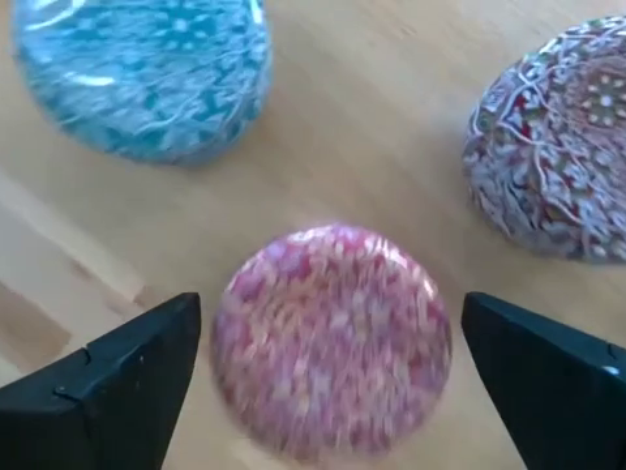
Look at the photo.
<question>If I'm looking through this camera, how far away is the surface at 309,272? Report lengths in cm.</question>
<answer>About 10.5 cm</answer>
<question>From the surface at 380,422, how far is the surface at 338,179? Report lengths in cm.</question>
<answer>About 20.1 cm</answer>
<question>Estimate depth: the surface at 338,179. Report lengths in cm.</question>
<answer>About 28.8 cm</answer>
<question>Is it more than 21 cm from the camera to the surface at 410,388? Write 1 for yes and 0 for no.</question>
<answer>0</answer>
